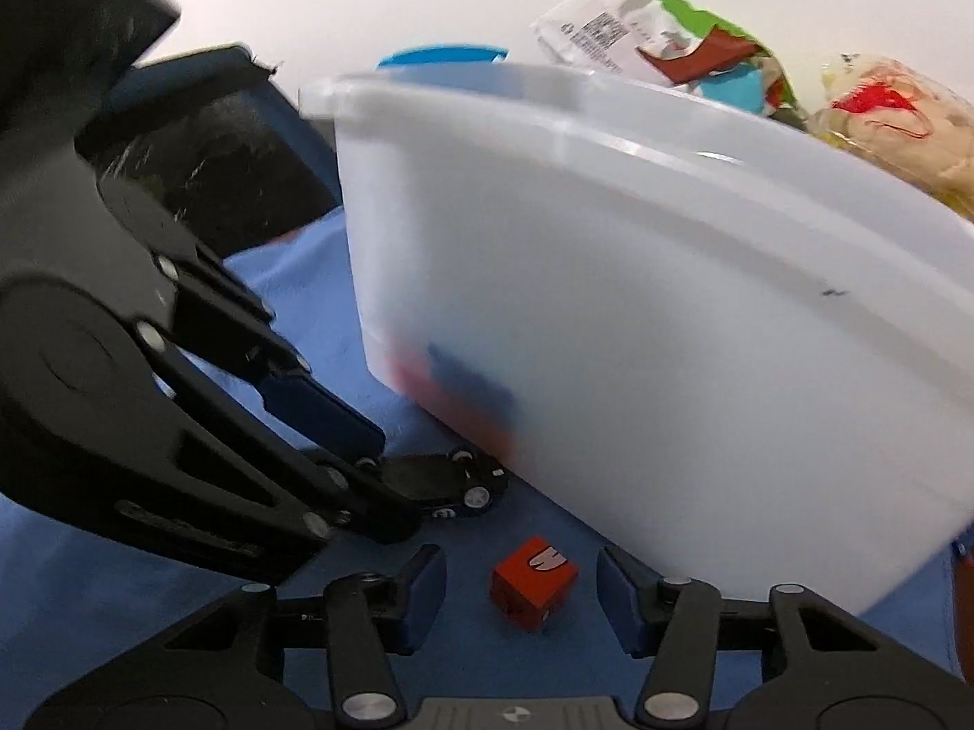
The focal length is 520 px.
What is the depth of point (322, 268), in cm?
29.8
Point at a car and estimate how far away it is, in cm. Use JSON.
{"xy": [440, 486], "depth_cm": 18.0}
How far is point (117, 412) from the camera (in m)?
0.069
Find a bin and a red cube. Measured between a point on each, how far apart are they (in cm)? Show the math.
Bin: at (668, 317), depth ≈ 11.0 cm
Red cube: at (533, 582), depth ≈ 15.1 cm
Difference across the image ≈ 7.7 cm
Depth difference = 15.1 - 11.0 = 4.1 cm
Distance = sqrt(difference across the image^2 + depth difference^2) = sqrt(7.7^2 + 4.1^2) = 8.7 cm
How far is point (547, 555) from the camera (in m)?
0.158
